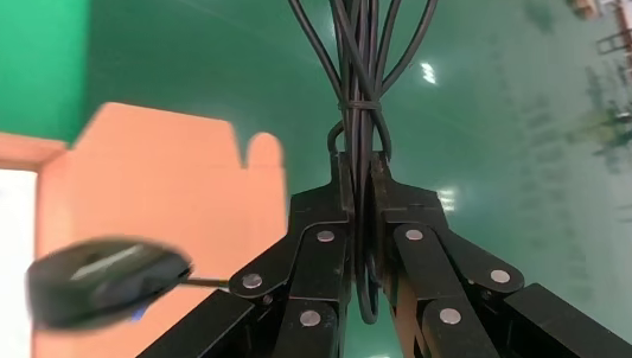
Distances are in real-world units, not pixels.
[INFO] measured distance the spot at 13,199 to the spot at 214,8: 359 millimetres.
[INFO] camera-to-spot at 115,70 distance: 535 millimetres.
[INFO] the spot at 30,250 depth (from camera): 428 millimetres.
